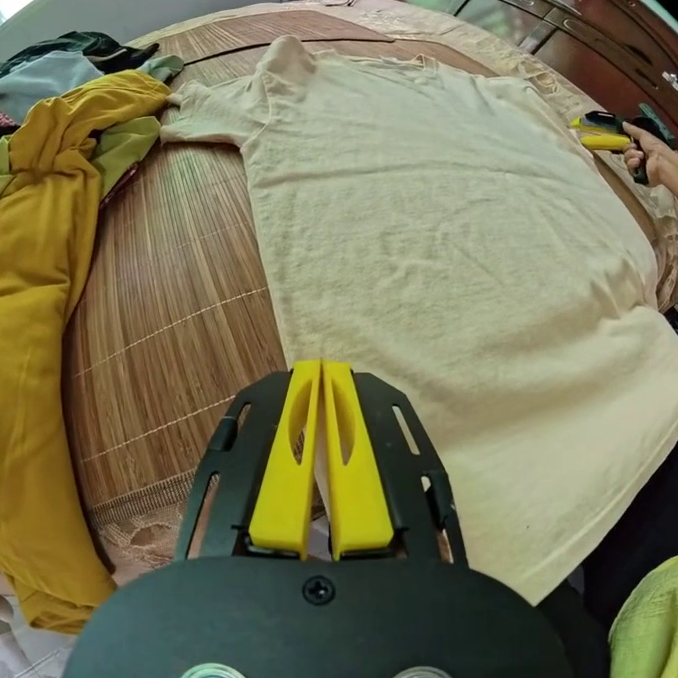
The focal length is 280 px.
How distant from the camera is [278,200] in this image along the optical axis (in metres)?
0.294

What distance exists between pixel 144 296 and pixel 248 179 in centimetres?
18.5

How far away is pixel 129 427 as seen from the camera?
0.197 meters

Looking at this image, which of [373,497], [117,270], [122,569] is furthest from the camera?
[117,270]

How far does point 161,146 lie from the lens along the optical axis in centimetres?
34.7

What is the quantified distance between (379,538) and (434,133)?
52.1 cm

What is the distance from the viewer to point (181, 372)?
0.220m

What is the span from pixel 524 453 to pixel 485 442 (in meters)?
0.047

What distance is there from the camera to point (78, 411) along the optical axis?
0.644ft

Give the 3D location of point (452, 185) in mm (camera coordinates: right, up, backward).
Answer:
(149, 203, -328)

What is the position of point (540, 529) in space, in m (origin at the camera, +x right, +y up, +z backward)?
(0.199, -0.174, -0.190)

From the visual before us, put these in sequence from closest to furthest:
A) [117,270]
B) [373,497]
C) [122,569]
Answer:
[373,497], [122,569], [117,270]

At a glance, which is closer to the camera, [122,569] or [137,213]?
[122,569]

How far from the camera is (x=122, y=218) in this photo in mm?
290

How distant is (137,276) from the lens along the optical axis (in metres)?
0.256

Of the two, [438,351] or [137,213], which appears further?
[137,213]

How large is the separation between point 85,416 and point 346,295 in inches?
10.99

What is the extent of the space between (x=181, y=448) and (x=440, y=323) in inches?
9.87

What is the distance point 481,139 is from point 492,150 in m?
0.033

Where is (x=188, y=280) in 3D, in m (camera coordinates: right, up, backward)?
(-0.149, 0.061, -0.255)

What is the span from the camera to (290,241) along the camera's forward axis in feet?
0.896

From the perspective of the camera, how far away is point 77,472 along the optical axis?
0.173 metres
